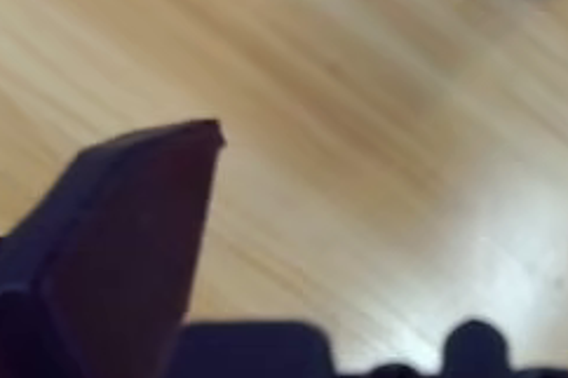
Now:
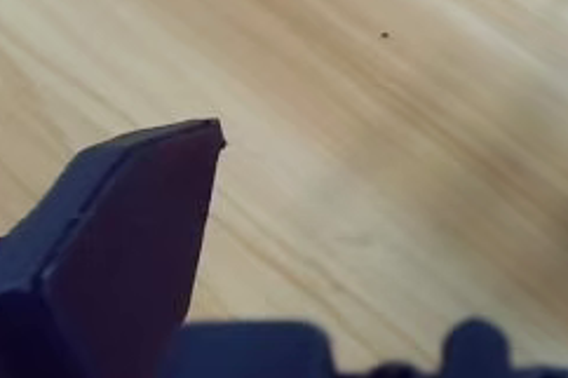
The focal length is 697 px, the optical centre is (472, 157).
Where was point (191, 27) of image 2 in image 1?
[154, 54]
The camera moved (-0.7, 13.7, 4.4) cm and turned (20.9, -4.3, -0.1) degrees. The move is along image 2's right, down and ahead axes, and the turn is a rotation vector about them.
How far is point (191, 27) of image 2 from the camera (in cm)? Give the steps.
In image 1: (154, 54)
Lens distortion: small
Corrected for the turn = (154, 54) rotated by (-20.9, 4.3, 0.1) degrees = (212, 310)
Shift in y = 310 - 27 = 283 px
Pixels from centre = 310 - 157 = 153 px
Depth = (focal length * move down - pixels from centre * move ahead) / shift = (697 * 13.7 - 153 * 4.4) / 283 = (9548.9 - 673.2) / 283 = 8875.7 / 283 = 31.4 cm
